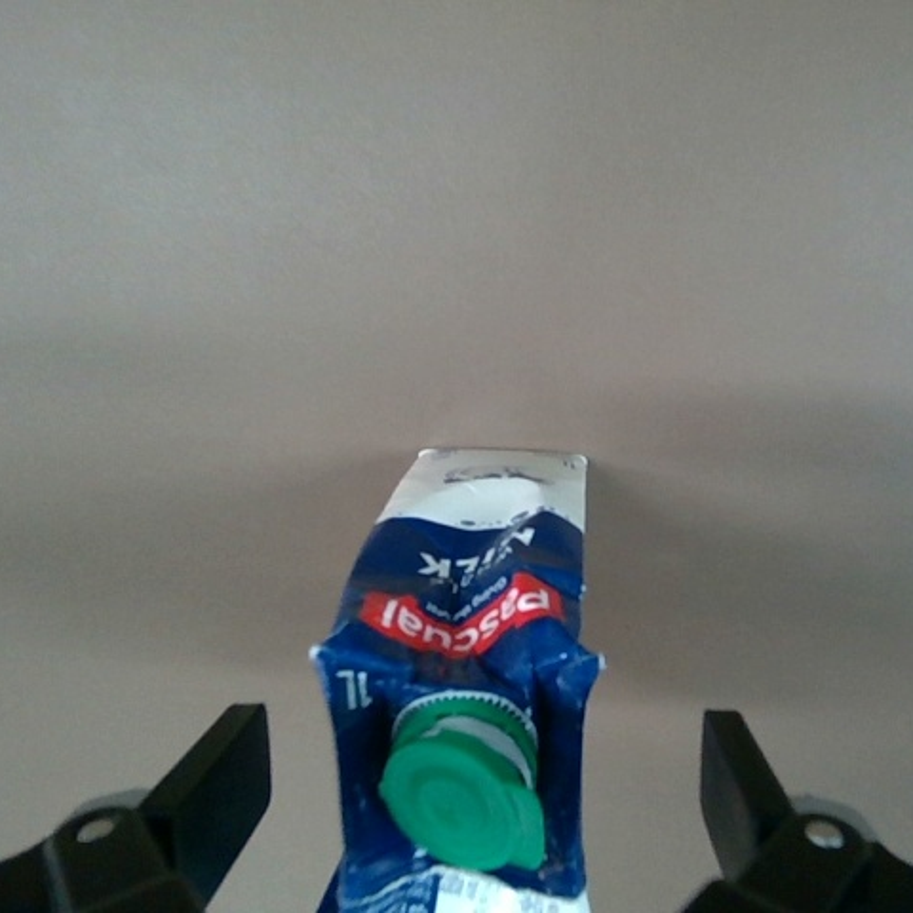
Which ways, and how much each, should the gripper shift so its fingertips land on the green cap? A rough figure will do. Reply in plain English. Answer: About 1 centimetre to the left, 0 centimetres down and 2 centimetres back.
